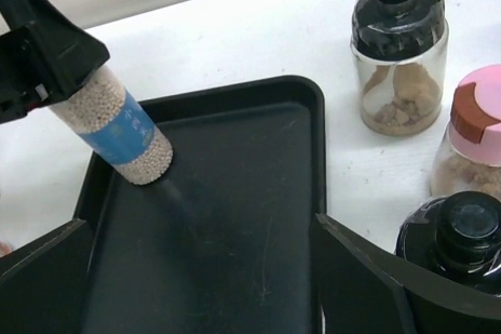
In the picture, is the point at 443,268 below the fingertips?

Yes.

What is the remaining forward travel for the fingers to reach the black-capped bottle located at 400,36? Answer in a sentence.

The approach depth from the fingertips to the black-capped bottle located at 400,36 is about 16.0 cm.

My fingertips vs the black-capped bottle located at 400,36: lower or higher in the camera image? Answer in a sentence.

The fingertips are lower in the camera image.

